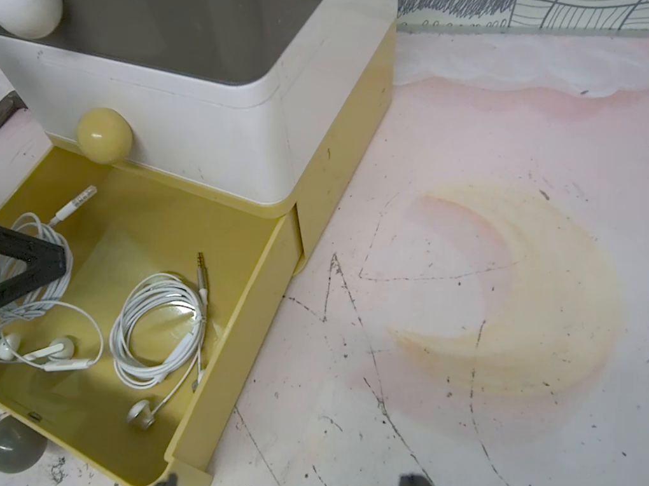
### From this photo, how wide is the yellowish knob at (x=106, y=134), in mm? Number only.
29

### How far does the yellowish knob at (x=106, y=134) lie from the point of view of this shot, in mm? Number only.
227

